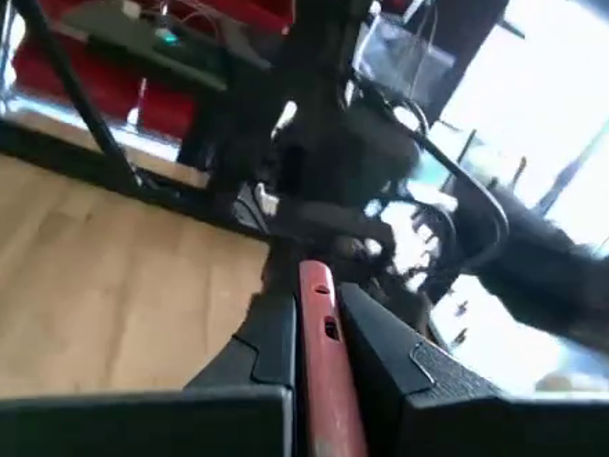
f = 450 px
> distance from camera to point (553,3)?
3137 mm
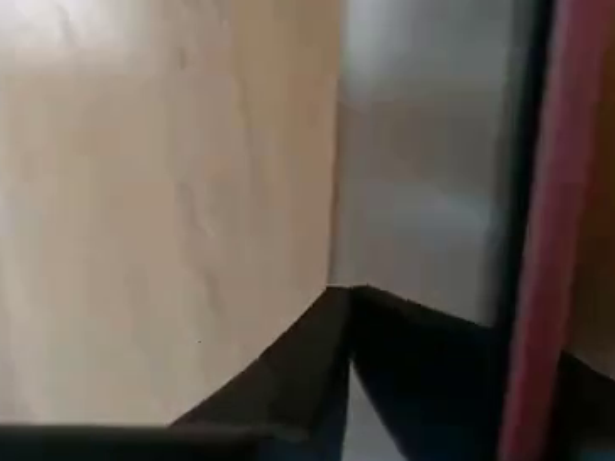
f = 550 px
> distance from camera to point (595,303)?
93 mm
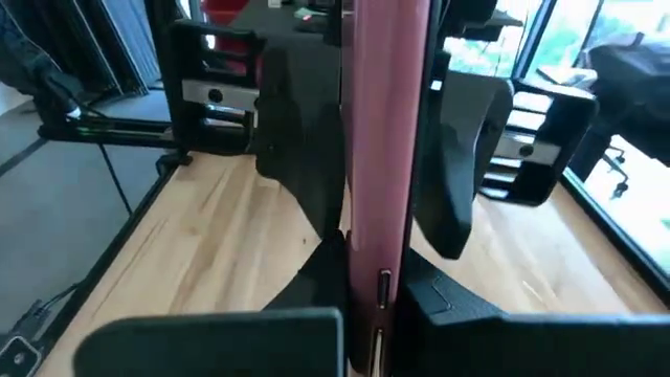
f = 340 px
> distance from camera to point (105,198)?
544 mm
